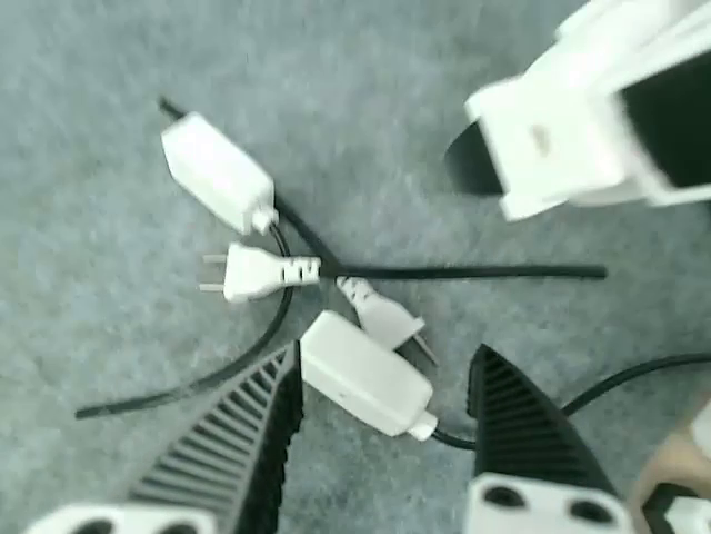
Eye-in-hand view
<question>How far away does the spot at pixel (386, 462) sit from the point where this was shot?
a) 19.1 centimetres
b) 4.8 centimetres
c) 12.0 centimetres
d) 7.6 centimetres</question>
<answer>a</answer>
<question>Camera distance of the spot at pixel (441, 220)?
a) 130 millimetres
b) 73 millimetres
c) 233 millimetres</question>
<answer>c</answer>
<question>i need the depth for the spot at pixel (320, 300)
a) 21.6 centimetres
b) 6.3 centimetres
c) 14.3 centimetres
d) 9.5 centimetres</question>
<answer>a</answer>
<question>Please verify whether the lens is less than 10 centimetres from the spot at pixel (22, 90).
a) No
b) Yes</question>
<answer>a</answer>
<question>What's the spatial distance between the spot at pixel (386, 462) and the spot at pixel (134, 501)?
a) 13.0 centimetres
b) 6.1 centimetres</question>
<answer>a</answer>
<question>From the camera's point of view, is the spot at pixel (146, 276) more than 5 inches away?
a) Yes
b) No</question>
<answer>a</answer>
